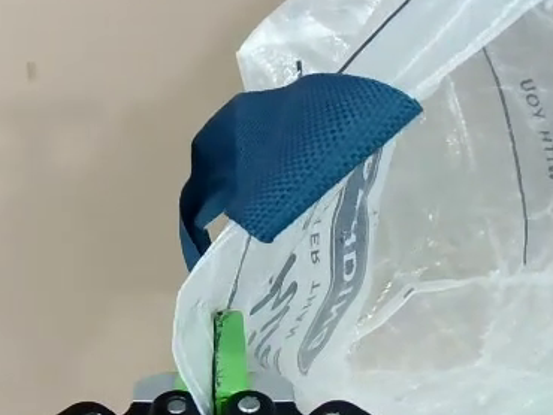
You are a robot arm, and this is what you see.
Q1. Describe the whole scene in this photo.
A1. A green-tipped gripper at the bottom edge is at a translucent plastic bag with dark printing on it. A piece of blue mesh fabric with a strap lies at the edge of the bag. The surface behind them is plain beige.

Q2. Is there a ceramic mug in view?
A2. No, there isn't.

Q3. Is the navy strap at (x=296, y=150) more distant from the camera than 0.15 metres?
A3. no

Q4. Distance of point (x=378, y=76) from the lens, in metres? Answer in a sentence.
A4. The camera is 0.118 metres from point (x=378, y=76).

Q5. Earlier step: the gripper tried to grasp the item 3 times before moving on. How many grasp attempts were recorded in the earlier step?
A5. The earlier step recorded 3 grasp attempts.

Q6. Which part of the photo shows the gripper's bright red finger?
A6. The gripper's finger is bright green, not red, and it is at the bottom of the photo.

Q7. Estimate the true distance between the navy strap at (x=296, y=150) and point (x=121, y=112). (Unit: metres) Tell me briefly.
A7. Estimated: 0.284 metres.

